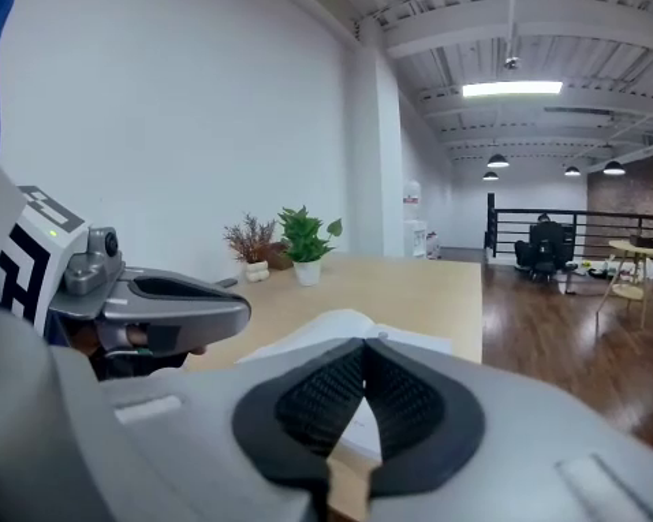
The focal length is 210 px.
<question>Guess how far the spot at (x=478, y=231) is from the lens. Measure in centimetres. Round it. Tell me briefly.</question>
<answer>It's 419 cm away.</answer>
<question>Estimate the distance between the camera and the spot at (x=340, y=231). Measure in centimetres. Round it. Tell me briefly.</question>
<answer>I'd estimate 76 cm.</answer>
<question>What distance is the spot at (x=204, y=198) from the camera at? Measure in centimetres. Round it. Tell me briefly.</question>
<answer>Its depth is about 84 cm.</answer>
